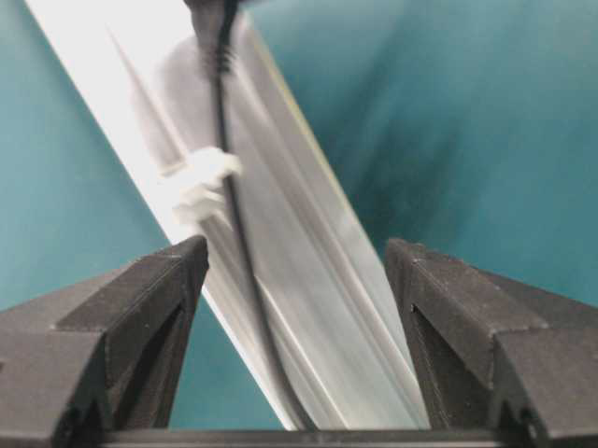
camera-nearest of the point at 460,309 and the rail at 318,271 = the point at 460,309
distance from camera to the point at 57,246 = 9 inches
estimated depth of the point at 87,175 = 9 inches
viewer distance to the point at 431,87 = 10 inches
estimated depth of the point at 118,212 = 9 inches
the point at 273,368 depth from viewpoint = 9 inches
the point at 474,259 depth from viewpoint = 10 inches
